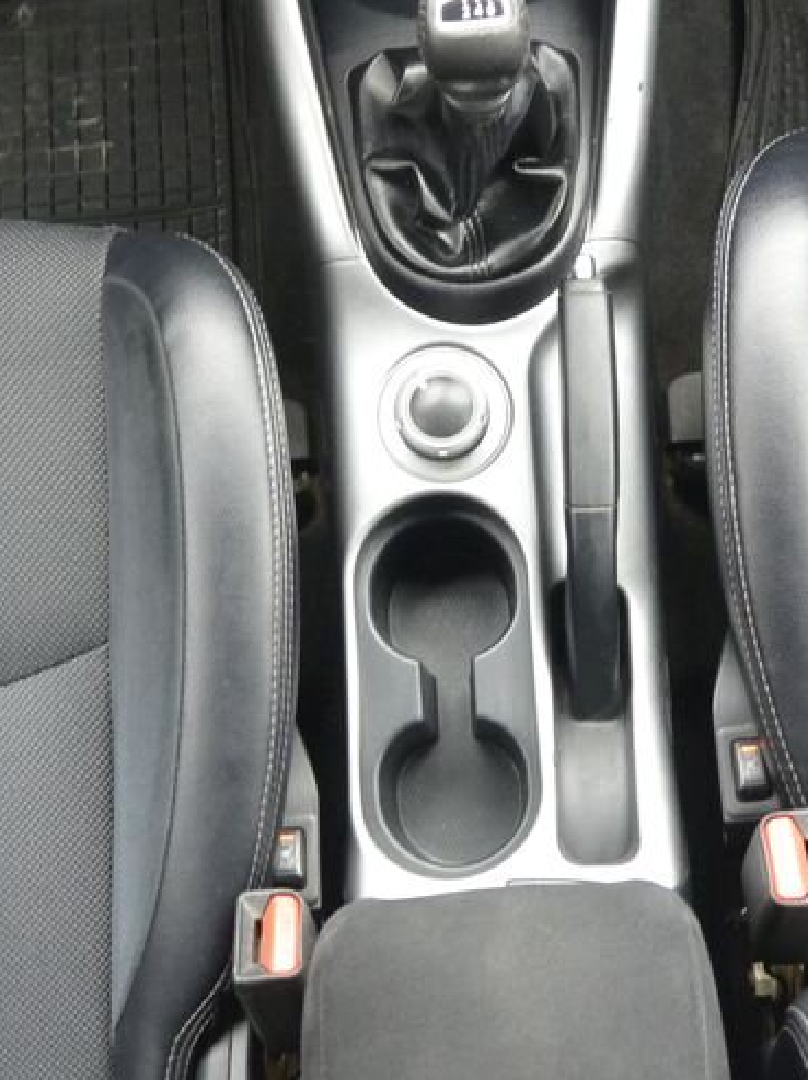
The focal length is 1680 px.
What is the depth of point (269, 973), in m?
0.796
